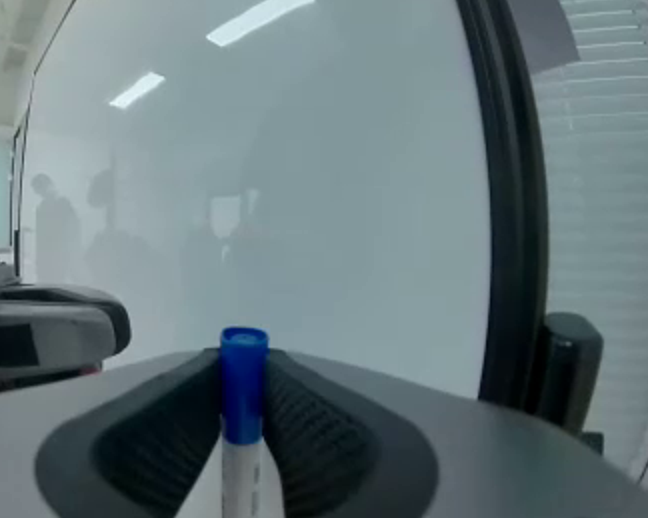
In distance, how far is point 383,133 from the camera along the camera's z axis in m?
0.14

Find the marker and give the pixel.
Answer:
[241,493]

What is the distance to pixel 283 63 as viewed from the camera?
0.16m

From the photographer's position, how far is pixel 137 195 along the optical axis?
25.3 centimetres

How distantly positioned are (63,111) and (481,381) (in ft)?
2.29

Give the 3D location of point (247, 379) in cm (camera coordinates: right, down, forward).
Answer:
(-2.6, 4.5, 10.7)

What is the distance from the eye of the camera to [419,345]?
0.14 metres

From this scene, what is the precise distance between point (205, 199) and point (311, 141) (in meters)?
0.10

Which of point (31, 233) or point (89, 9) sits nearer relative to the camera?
point (89, 9)

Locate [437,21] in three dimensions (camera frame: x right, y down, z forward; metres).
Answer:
(0.058, -0.103, 0.113)

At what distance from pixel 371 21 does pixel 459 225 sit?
4.26 inches

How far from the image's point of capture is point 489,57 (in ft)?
0.34

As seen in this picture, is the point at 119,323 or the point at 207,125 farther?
the point at 207,125

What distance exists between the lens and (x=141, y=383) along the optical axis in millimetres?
71

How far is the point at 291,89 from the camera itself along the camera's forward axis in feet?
0.52

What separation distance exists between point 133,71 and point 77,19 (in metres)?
0.41

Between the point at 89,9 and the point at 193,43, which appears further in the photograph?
the point at 89,9

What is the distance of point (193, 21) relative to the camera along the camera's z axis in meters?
0.19
